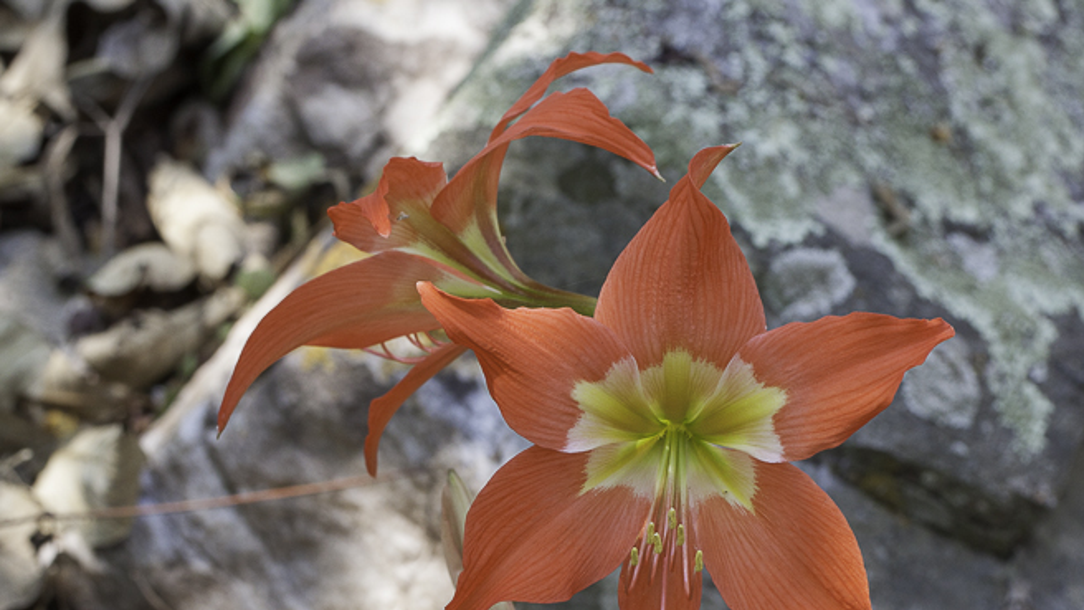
Can you tell how far the spot at pixel (798,399) is from the camera? Use a full sentence. -> From where the picture was taken, the spot at pixel (798,399) is about 22.7 cm away.
What's the depth of the petal with vein at (486,164) in this frame? Use a full sentence. -> The petal with vein at (486,164) has a depth from the camera of 25.0 cm.
distance from camera to the amaryllis bloom at (678,450)? Use a full sentence. -> The depth of the amaryllis bloom at (678,450) is 24.7 cm.
Estimate the distance between the camera and the orange petal at (795,569). Use a full sentence. -> From the lens, the orange petal at (795,569) is about 22.9 cm away.
Using depth, how far is the spot at pixel (798,399) from the amaryllis bloom at (678,450)? Use a full sentence. -> Measured in 3D, the distance from the spot at pixel (798,399) to the amaryllis bloom at (678,450) is 3.2 cm.
Could you work out the distance between the orange petal at (795,569) and the petal with vein at (486,164)? Use a full sentence. -> A string stretched from the orange petal at (795,569) to the petal with vein at (486,164) would measure 11.2 cm.
